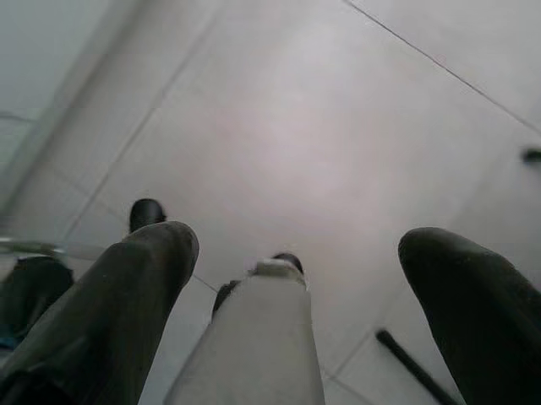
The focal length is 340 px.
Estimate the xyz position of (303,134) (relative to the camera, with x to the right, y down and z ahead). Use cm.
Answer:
(5.7, -11.0, 58.6)

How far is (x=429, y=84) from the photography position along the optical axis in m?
0.569

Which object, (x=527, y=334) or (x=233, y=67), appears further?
(x=233, y=67)

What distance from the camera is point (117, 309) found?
6.2 cm

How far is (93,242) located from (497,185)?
716mm

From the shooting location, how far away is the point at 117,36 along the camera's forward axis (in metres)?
0.603

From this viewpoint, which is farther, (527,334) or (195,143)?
(195,143)

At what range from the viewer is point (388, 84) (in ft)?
1.878

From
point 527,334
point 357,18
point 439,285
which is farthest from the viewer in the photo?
point 357,18

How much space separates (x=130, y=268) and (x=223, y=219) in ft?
1.755

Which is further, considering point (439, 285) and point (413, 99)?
point (413, 99)

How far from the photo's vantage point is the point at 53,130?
60.9 centimetres

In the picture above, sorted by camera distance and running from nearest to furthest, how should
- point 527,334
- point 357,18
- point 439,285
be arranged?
point 527,334, point 439,285, point 357,18

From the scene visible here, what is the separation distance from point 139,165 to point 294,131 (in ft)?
0.929

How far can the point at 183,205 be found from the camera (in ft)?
1.988

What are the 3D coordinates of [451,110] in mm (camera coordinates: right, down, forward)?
(305, -147, 569)

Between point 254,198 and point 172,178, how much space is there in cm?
15.1

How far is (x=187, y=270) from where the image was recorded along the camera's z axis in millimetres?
101

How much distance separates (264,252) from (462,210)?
1.134 ft

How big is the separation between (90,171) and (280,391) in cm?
60.2

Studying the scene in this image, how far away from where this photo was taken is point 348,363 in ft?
1.968

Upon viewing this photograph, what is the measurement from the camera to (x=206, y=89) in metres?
0.595

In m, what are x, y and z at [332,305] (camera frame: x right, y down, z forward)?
(0.110, 0.186, 0.595)
